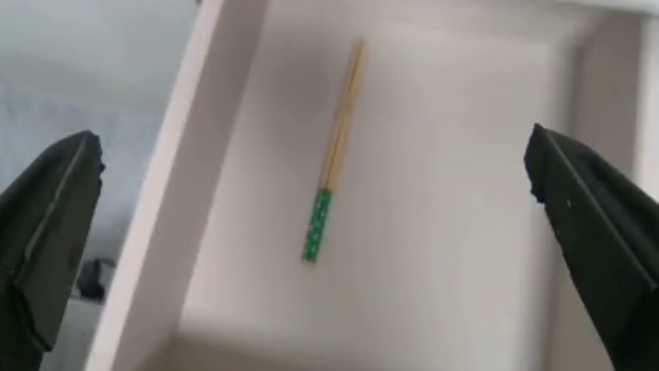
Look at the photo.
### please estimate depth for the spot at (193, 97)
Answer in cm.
It's about 44.2 centimeters away.

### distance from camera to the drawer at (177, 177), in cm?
The drawer at (177, 177) sits about 44.5 centimeters away.

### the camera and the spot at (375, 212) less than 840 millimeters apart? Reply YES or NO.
YES

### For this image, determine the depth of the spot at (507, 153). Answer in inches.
It's about 22.3 inches away.

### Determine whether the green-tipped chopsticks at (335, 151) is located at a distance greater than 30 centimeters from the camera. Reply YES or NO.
YES

